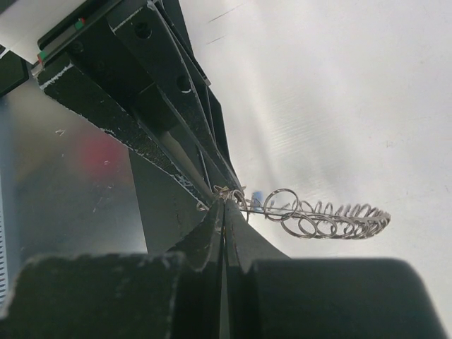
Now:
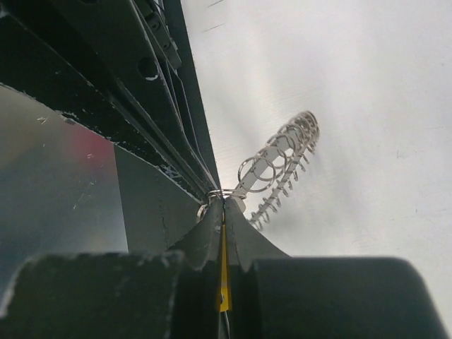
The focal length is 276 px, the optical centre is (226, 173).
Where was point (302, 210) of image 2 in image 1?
[304, 199]
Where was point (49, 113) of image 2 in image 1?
[66, 125]
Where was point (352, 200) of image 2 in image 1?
[348, 187]
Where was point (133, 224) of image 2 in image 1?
[149, 222]
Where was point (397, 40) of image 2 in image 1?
[380, 43]
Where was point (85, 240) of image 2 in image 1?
[105, 240]
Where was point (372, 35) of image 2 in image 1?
[358, 40]
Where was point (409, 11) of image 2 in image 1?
[389, 17]
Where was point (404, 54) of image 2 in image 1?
[387, 54]
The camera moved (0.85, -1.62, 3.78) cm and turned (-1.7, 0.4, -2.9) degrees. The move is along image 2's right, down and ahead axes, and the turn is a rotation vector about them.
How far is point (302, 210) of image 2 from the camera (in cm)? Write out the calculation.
Same point in image 1: (304, 199)
Lens distortion: small
Corrected for the turn = (304, 199) rotated by (1.7, -0.4, 2.9) degrees = (301, 195)
Disparity in y = 195 − 210 = -15 px
Pixels from centre = 195 − 173 = 22 px
Depth = (focal length × move down − pixels from centre × move ahead) / disparity = (276 × (-1.62) − 22 × 3.78) / (-15) = (-447.12 − 83.16) / (-15) = -530.28 / (-15) = 35.4 cm
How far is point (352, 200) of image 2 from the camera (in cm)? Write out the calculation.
Same point in image 1: (348, 187)
Lens distortion: small
Corrected for the turn = (348, 187) rotated by (1.7, -0.4, 2.9) degrees = (345, 185)
Disparity in y = 185 − 200 = -15 px
Pixels from centre = 185 − 173 = 12 px
Depth = (focal length × move down − pixels from centre × move ahead) / disparity = (276 × (-1.62) − 12 × 3.78) / (-15) = (-447.12 − 45.36) / (-15) = -492.48 / (-15) = 32.8 cm
